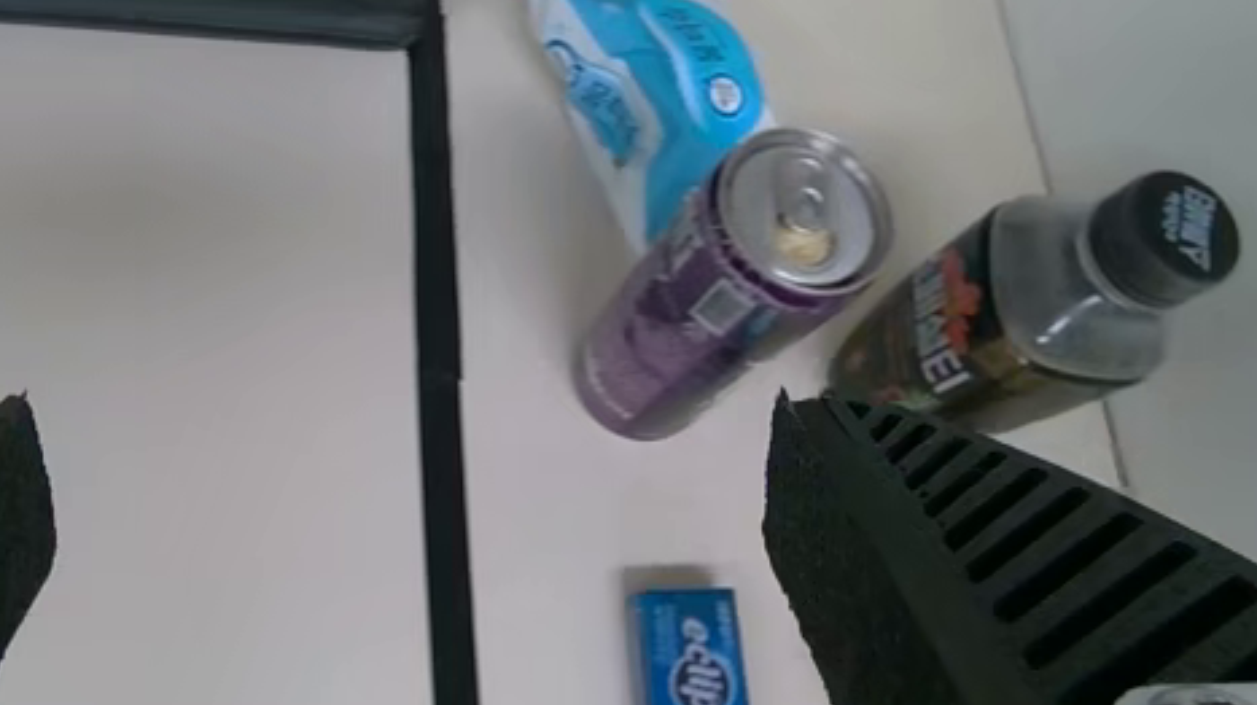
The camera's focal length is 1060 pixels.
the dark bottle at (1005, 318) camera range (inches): 13.7
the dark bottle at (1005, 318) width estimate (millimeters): 73
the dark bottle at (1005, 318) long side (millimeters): 160
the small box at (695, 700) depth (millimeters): 382
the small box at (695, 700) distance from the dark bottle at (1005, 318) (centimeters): 17.1
